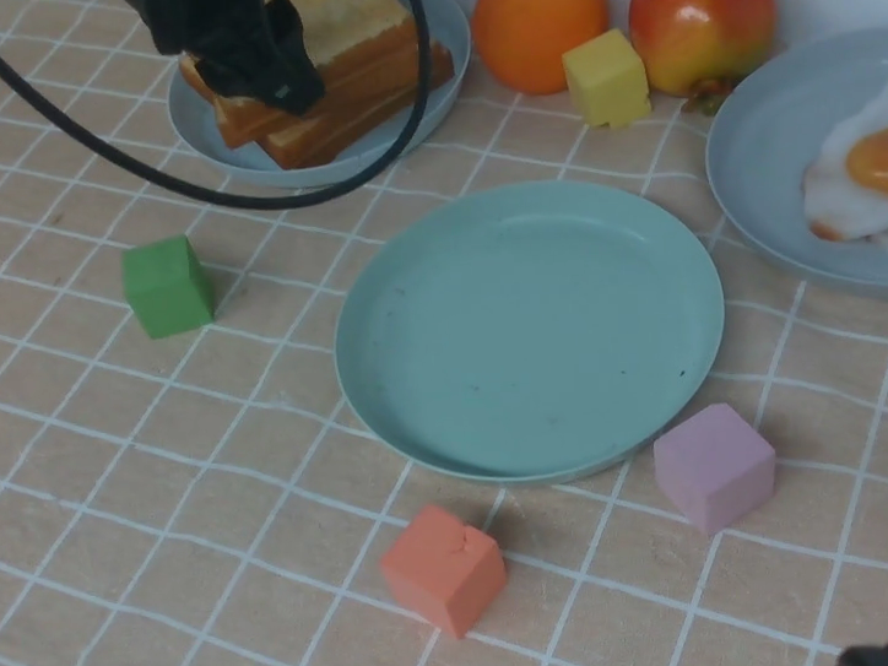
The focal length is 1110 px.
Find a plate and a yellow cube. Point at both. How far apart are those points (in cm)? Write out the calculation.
Plate: pixel (531, 320), depth ≈ 55.0 cm
Yellow cube: pixel (607, 81), depth ≈ 59.3 cm
Gap across the image ≈ 13.9 cm
Depth gap = 59.3 - 55.0 = 4.3 cm
Distance = √(gap across the image² + depth gap²) = √(13.9² + 4.3²) = 14.5 cm
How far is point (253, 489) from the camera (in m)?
0.528
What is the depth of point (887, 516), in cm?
45.6
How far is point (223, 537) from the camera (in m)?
0.515
